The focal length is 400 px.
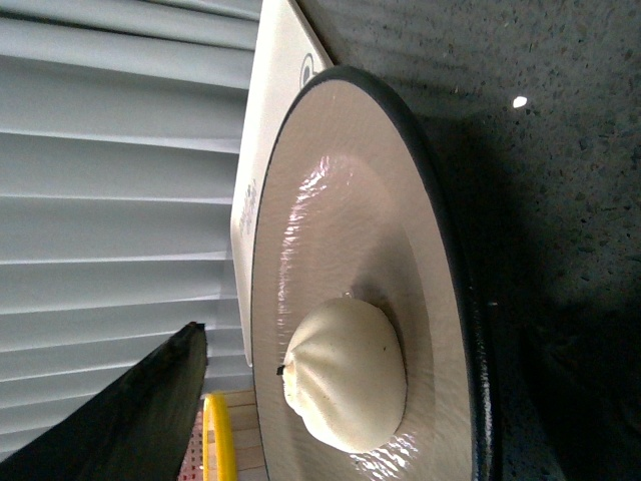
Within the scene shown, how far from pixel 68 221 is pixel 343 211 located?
0.680 meters

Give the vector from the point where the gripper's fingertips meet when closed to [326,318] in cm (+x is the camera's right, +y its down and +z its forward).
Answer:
(-0.6, 0.5, 5.3)

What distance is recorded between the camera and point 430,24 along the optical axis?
173mm

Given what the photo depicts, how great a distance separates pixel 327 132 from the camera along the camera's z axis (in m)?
0.174

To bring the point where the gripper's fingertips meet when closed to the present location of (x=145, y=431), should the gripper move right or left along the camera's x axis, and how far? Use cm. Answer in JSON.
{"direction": "left", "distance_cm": 3.9}

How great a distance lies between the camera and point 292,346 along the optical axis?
0.158 m

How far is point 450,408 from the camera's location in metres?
0.093

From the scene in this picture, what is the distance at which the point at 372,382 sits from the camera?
0.459ft

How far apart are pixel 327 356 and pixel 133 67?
20.58 inches

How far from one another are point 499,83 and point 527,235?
5.4 cm

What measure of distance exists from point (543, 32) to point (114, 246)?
2.530 feet

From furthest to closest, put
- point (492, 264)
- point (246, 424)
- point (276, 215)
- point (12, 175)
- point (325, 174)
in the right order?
point (12, 175) > point (246, 424) > point (276, 215) > point (325, 174) > point (492, 264)

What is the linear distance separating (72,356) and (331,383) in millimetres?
1048

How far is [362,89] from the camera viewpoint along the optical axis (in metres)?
0.124

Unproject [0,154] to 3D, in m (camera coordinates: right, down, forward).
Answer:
(-0.461, -0.130, 0.568)

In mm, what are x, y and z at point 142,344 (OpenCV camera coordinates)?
(-457, 254, 1018)

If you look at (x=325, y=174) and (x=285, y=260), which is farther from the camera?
(x=285, y=260)

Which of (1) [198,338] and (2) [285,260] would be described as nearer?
(1) [198,338]

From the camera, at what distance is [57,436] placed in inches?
2.39

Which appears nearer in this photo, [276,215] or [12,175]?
[276,215]

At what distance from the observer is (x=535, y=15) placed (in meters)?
0.122

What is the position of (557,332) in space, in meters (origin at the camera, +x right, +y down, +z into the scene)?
(0.068, 0.025, 0.114)

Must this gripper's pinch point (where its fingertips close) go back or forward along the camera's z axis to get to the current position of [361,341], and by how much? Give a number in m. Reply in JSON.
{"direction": "forward", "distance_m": 0.043}

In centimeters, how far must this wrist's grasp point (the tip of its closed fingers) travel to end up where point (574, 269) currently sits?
6.5

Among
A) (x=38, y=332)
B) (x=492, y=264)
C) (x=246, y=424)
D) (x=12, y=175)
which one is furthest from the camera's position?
(x=38, y=332)

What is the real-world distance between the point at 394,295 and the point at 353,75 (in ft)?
0.280

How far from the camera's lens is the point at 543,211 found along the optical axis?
11.9 cm
